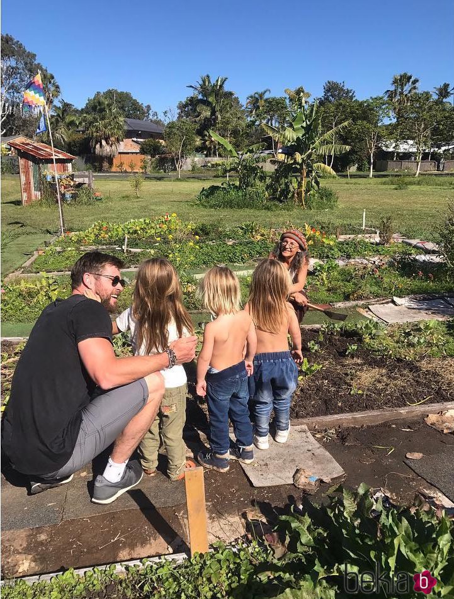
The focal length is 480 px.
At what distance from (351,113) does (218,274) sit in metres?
53.0

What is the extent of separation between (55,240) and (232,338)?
10346 millimetres

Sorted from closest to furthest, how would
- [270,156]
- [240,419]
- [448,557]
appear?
[448,557]
[240,419]
[270,156]

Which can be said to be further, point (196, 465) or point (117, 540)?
point (196, 465)

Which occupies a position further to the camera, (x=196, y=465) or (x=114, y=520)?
(x=196, y=465)

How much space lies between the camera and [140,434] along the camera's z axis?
3.08 m

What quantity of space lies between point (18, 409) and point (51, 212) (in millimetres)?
17803

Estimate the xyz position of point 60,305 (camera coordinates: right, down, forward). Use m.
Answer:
(-0.98, 0.04, 2.81)

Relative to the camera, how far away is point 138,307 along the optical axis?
3.17 metres

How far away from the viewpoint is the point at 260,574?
90.6 inches

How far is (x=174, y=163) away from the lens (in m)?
51.7

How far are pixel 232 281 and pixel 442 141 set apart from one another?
5324 cm

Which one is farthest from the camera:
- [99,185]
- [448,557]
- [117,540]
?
[99,185]

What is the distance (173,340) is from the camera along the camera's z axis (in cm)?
325

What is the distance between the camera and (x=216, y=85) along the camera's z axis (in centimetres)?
6438

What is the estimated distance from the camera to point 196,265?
9438 mm

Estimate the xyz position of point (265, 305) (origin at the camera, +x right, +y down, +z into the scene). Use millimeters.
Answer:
(293, 46, 3643)

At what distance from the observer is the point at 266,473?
3.33m

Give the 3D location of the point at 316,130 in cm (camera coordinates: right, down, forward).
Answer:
(379, -716, 2020)

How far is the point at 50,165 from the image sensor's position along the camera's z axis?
74.3 ft

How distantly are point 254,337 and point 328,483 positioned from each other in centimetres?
111

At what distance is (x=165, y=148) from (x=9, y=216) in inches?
1514

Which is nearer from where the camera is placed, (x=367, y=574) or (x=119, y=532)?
(x=367, y=574)
